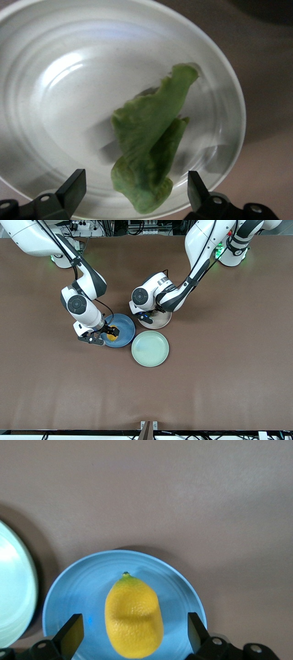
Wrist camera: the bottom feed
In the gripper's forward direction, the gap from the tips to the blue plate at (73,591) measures 52 millimetres.
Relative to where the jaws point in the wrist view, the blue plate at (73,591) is 4 millimetres up.
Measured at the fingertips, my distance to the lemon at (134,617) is 3 millimetres.
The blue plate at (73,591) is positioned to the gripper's left.
